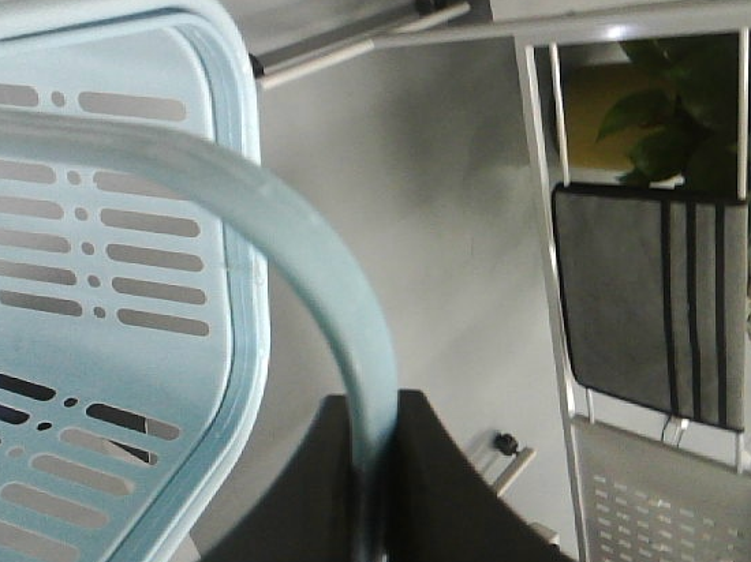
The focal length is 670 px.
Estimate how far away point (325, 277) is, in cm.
9.9
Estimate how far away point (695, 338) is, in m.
1.084
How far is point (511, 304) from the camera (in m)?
1.943
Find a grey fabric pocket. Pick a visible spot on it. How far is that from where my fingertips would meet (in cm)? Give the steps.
Where the fingertips would meet: at (371, 435), depth ≈ 12.0 cm
Grey fabric pocket: at (652, 258), depth ≈ 107.0 cm
Ahead = object depth - fingertip depth = 107.0 - 12.0 = 95.0 cm
Right of the fingertips ≈ 44.9 cm
Down from the fingertips ≈ -4.7 cm
Total distance = sqrt(ahead^2 + right^2 + down^2) = sqrt(95.0^2 + 44.9^2 + (-4.7)^2) = 105.2 cm
